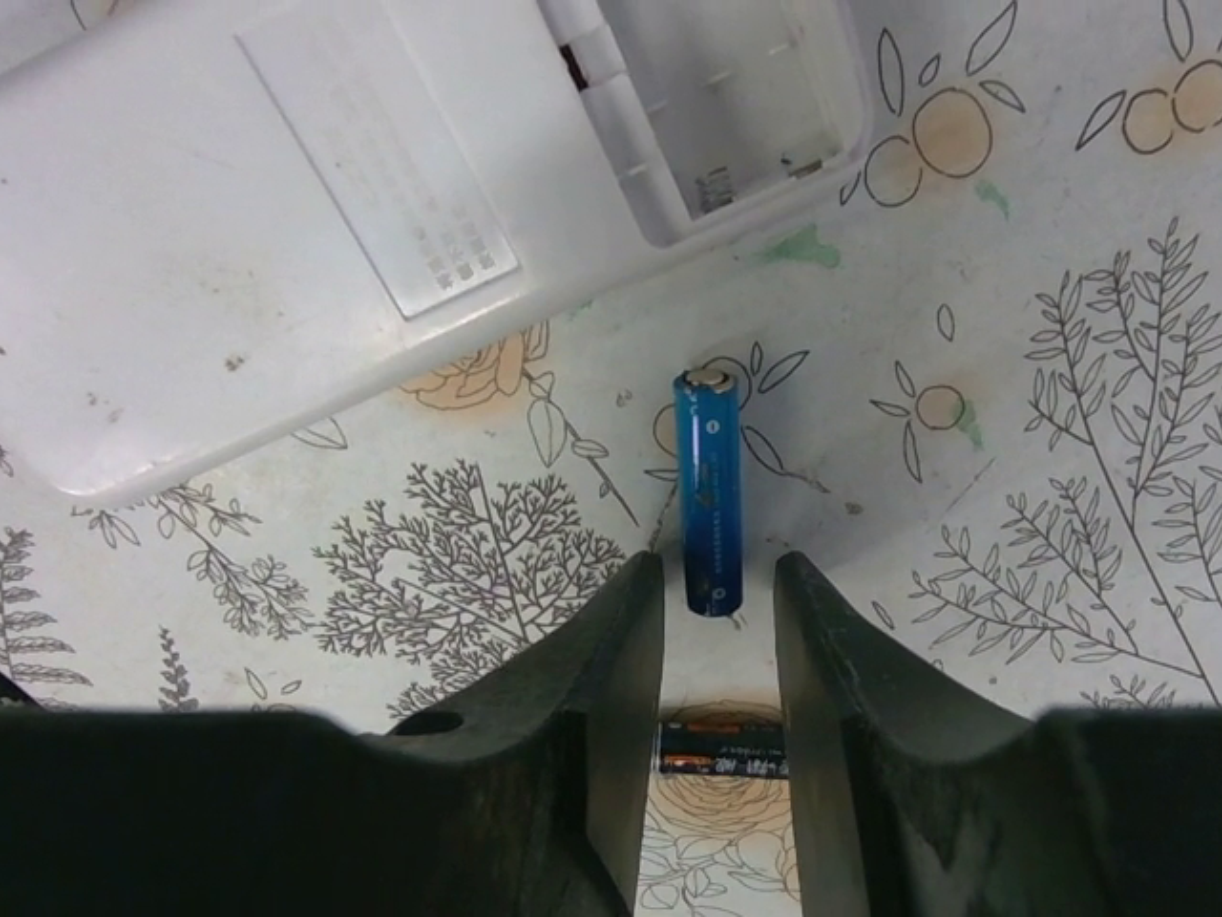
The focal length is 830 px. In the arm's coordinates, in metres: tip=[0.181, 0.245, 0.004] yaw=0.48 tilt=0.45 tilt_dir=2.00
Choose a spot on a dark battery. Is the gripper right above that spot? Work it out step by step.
Dark battery: pixel (711, 749)
Where the gripper would land: (717, 569)
Error right in the image ≈ -0.002 m
Error up in the image ≈ -0.038 m
Image right, in the arm's axes = (cos(yaw), sin(yaw)) = (cos(0.48), sin(0.48)) = (0.887, 0.462)
Image up, in the arm's axes = (-sin(yaw), cos(yaw)) = (-0.462, 0.887)
Move = error right × image right + error up × image up = -0.002 × (0.887, 0.462) + (-0.038) × (-0.462, 0.887) = (0.016, -0.035) m
New position = tip + move = (0.181, 0.245) + (0.016, -0.035) = (0.197, 0.210) m
Length of the move = √(0.016² + (-0.035)²) = 0.038 m
Lined up (within 0.02 m)? 0.038 ≥ 0.02, so no
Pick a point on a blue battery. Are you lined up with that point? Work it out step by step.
Blue battery: pixel (705, 386)
Where the gripper would land: (717, 569)
Error right in the image ≈ -0.002 m
Error up in the image ≈ 0.036 m
Image right, in the arm's axes = (cos(yaw), sin(yaw)) = (cos(0.48), sin(0.48)) = (0.887, 0.462)
Image up, in the arm's axes = (-sin(yaw), cos(yaw)) = (-0.462, 0.887)
Move = error right × image right + error up × image up = -0.002 × (0.887, 0.462) + 0.036 × (-0.462, 0.887) = (-0.018, 0.031) m
New position = tip + move = (0.181, 0.245) + (-0.018, 0.031) = (0.163, 0.276) m
Length of the move = √((-0.018)² + 0.031²) = 0.036 m
Lined up (within 0.02 m)? 0.036 ≥ 0.02, so no
